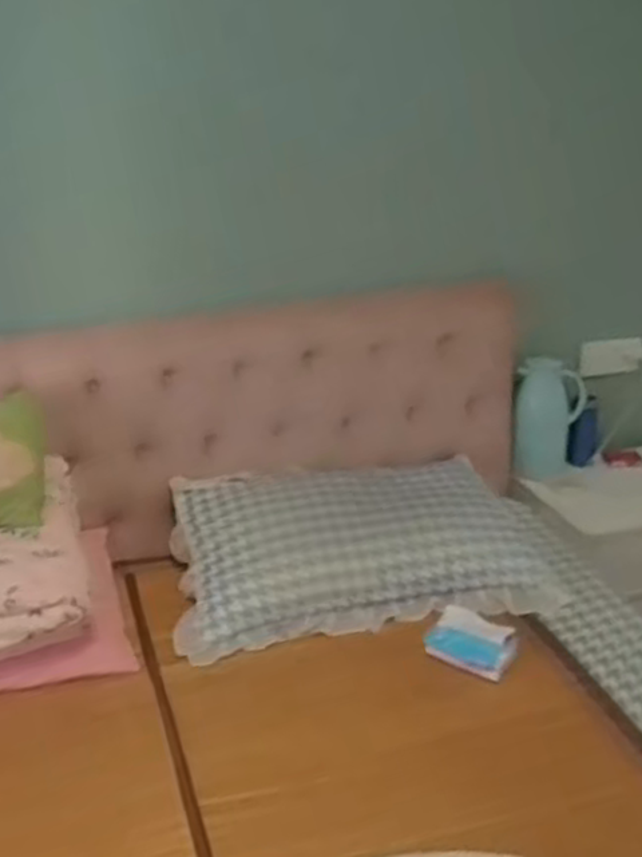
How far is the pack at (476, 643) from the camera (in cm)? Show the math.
Edge pixels: (432, 626), (512, 660)
Real span ≈ 16.7 cm
Span in the image = √((512 − 432)² + (660 − 626)²) = 87 px
Focal length ≈ 950 px
Distance from the camera = focal length × real span ÷ span in the image = 950 × 16.7 ÷ 87 = 182.4 cm
